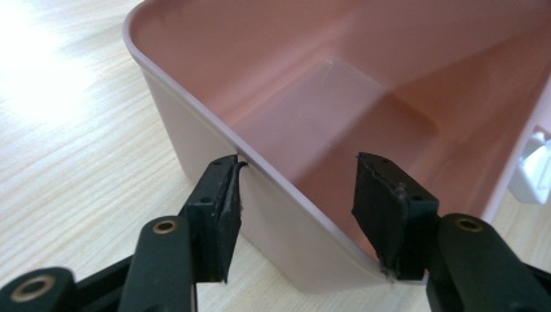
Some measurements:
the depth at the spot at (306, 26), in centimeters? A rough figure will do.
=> roughly 24 centimeters
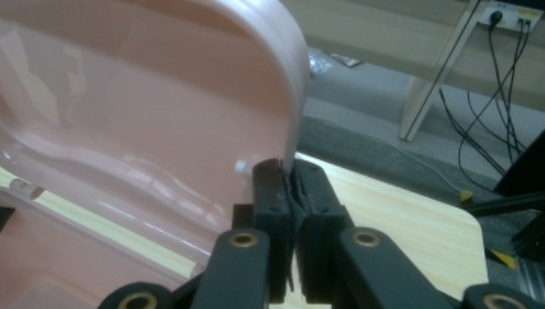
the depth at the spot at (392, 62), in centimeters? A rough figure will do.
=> roughly 137 centimeters
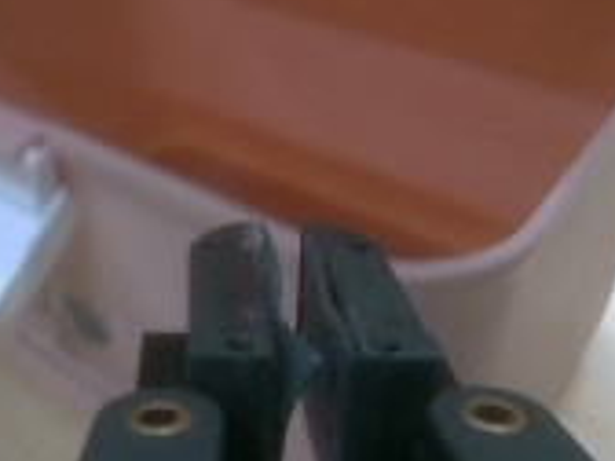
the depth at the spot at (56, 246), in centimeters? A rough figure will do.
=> roughly 16 centimeters
